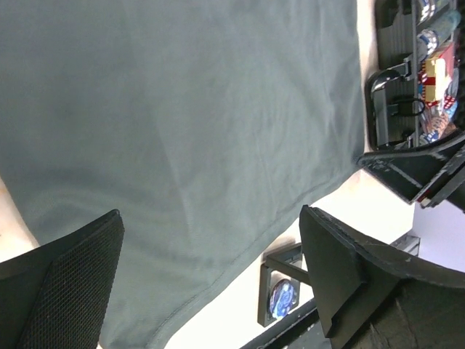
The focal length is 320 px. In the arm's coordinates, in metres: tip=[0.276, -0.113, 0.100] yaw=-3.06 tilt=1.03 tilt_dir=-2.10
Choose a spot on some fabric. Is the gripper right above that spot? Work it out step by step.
Fabric: pixel (168, 110)
Where the gripper would land: (126, 194)
Gap right in the picture ≈ 0.033 m
Gap up in the picture ≈ 0.058 m
Picture right, in the arm's axes = (cos(yaw), sin(yaw)) = (cos(-3.06), sin(-3.06)) = (-0.997, -0.082)
Picture up, in the arm's axes = (-sin(yaw), cos(yaw)) = (0.082, -0.997)
Move = gap right × picture right + gap up × picture up = 0.033 × (-0.997, -0.082) + 0.058 × (0.082, -0.997) = (-0.028, -0.061) m
New position = tip + move = (0.276, -0.113) + (-0.028, -0.061) = (0.248, -0.174) m
Length of the move = √((-0.028)² + (-0.061)²) = 0.067 m
Lined up (within 0.02 m)? 0.067 ≥ 0.02, so no
